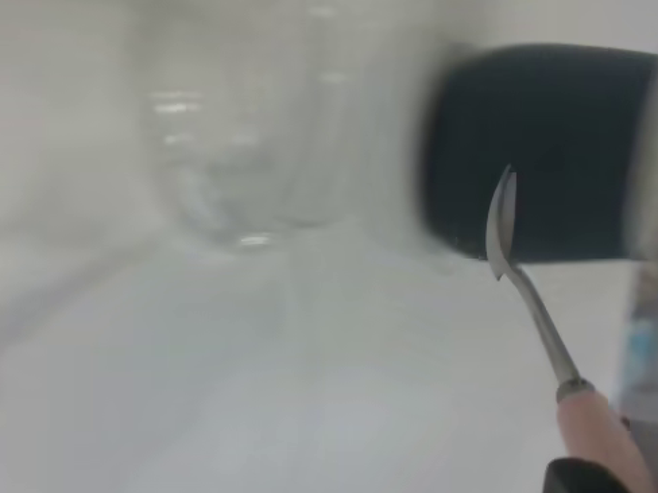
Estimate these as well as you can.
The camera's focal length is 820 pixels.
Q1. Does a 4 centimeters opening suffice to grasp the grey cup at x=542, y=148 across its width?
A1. no

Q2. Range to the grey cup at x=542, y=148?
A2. ~12.4 inches

